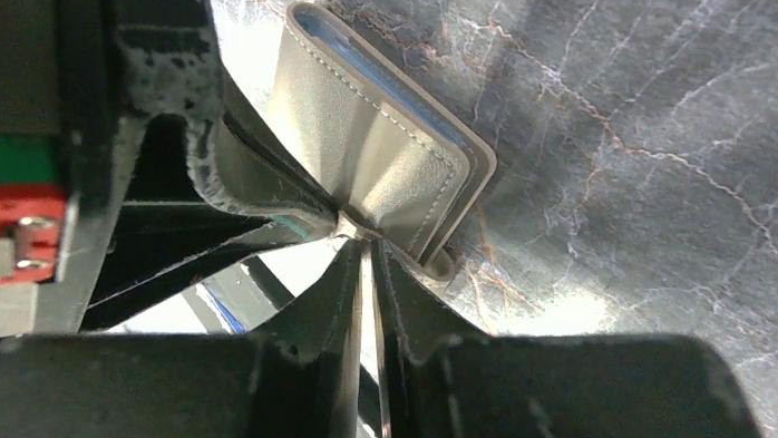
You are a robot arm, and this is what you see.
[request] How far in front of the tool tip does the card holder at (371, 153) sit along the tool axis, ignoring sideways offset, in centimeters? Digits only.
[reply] 1.8
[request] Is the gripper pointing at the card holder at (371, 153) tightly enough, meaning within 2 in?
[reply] Yes
